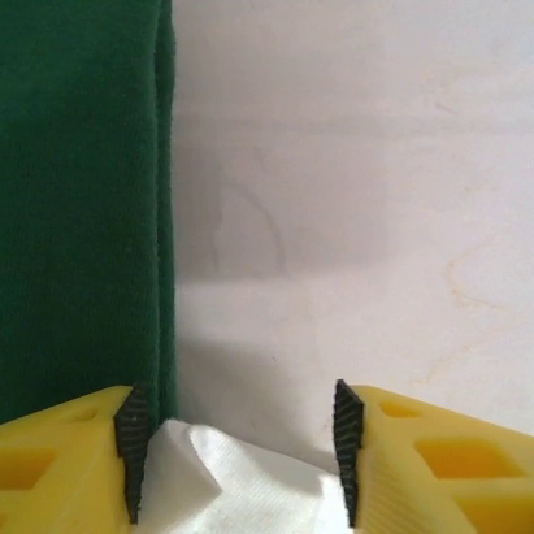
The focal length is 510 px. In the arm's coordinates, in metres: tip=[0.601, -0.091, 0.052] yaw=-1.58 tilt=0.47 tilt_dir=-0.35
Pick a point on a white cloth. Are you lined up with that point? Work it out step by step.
White cloth: at (211, 482)
Going straight down, the gripper lands at: (221, 371)
Gap right in the picture ≈ -0.005 m
Gap up in the picture ≈ -0.012 m
Picture right, in the arm's axes = (cos(yaw), sin(yaw)) = (cos(-1.58), sin(-1.58)) = (-0.009, -1.000)
Picture up, in the arm's axes = (-sin(yaw), cos(yaw)) = (1.000, -0.009)
Move = gap right * picture right + gap up * picture up = -0.005 * (-0.009, -1.000) + (-0.012) * (1.000, -0.009) = (-0.012, 0.005) m
New position = tip + move = (0.601, -0.091) + (-0.012, 0.005) = (0.589, -0.086) m
Length of the move = sqrt((-0.012)^2 + 0.005^2) = 0.013 m
Lined up (within 0.02 m)? 0.013 < 0.02, so yes
